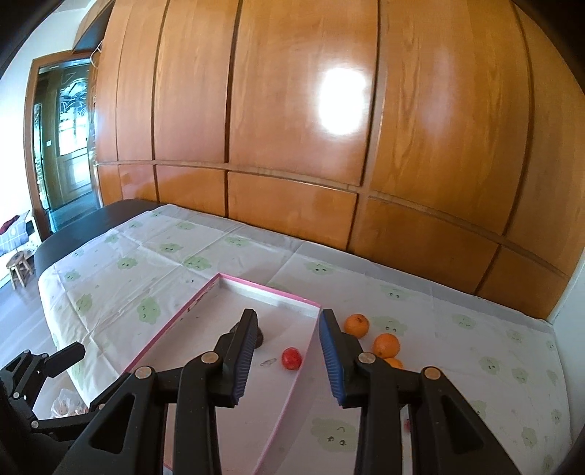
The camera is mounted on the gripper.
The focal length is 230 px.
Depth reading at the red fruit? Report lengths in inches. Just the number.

10.4

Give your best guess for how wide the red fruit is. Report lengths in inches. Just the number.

1.1

